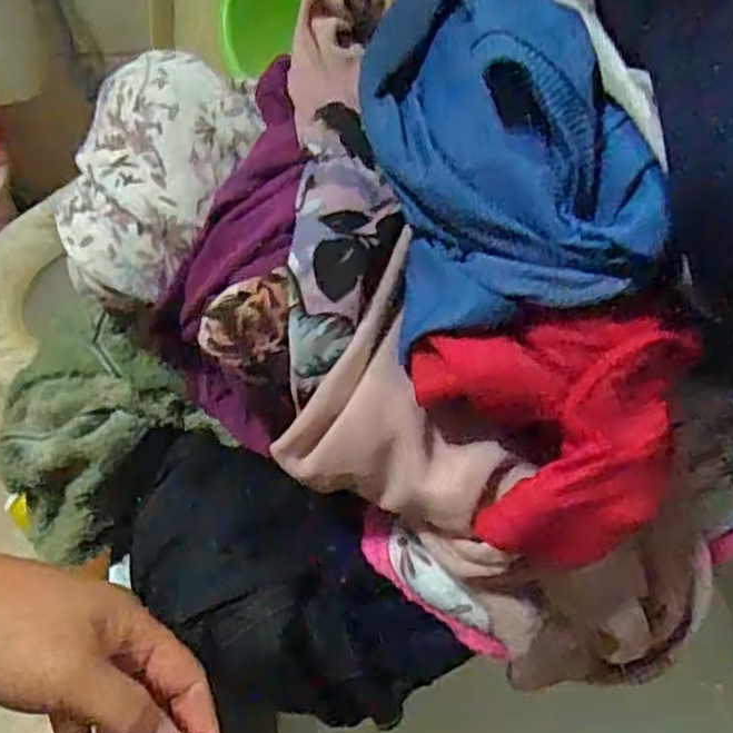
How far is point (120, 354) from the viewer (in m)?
0.417

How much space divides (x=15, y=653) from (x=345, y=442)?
0.455 feet

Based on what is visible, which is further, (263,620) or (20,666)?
(263,620)

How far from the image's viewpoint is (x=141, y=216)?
33.5 centimetres

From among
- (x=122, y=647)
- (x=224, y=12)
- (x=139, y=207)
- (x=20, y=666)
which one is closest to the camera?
(x=20, y=666)

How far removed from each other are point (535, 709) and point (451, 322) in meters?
0.323

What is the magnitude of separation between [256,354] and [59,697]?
140 millimetres

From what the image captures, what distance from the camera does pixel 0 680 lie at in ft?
0.898

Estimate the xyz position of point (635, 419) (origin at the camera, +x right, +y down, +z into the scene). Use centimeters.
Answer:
(9.3, 1.8, 28.3)

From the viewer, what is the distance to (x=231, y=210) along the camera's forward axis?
0.314 meters

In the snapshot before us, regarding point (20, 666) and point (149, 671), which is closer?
point (20, 666)

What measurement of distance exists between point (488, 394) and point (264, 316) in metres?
0.085

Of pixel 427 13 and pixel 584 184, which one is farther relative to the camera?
pixel 427 13

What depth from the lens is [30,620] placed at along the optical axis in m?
0.276

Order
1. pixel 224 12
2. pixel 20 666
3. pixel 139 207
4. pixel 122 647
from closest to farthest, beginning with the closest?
pixel 20 666 < pixel 122 647 < pixel 139 207 < pixel 224 12

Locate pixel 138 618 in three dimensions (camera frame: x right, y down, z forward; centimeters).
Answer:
(-9.0, 10.0, 31.2)

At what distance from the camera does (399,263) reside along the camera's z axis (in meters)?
0.302

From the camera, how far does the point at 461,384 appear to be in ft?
0.944

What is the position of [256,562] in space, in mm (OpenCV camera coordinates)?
(-48, 84, 341)

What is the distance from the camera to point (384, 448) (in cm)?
30.5

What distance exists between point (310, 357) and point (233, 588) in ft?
0.361

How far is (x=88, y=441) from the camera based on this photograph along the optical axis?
37.9 centimetres

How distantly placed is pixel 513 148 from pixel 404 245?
0.057 meters
